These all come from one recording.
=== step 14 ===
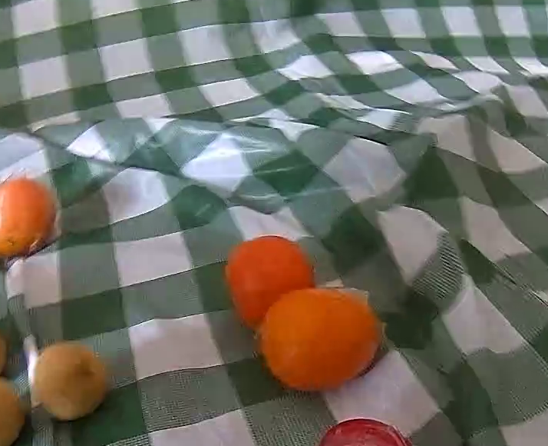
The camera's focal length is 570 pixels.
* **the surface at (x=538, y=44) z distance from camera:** 52 centimeters
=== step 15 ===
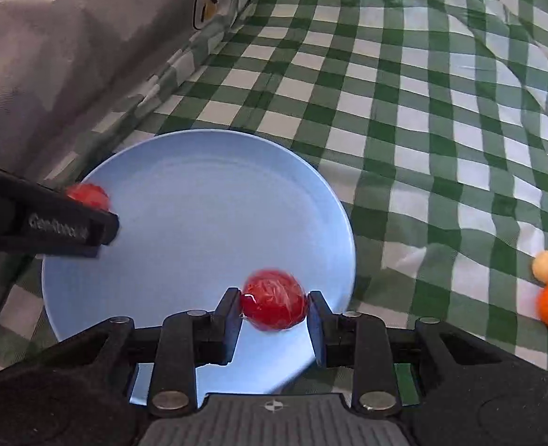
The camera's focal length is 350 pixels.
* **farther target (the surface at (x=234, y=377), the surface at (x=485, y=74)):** The surface at (x=485, y=74)
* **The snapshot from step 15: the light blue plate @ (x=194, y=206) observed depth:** 24 centimeters
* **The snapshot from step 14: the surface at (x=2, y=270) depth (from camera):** 26 centimeters
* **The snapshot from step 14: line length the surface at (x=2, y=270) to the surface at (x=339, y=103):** 23 centimeters
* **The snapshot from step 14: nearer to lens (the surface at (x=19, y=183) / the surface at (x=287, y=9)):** The surface at (x=19, y=183)
